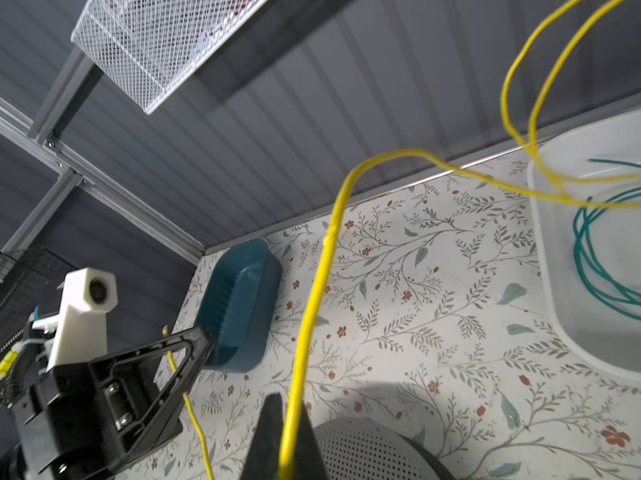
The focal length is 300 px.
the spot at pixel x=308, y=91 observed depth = 47 cm
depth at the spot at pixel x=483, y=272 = 39 cm
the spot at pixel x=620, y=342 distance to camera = 29 cm
